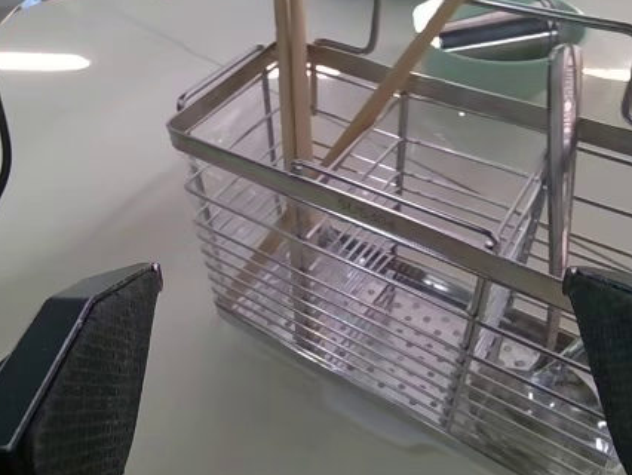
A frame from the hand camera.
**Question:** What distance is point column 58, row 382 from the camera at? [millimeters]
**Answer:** 62 mm.

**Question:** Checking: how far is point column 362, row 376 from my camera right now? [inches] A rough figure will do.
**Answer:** 12 in.

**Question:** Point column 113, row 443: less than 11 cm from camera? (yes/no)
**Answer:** Yes.

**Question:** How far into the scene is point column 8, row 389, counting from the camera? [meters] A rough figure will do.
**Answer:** 0.06 m.

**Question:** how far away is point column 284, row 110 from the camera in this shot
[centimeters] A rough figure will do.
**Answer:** 28 cm.

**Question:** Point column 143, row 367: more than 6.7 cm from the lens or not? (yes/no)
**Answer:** Yes.

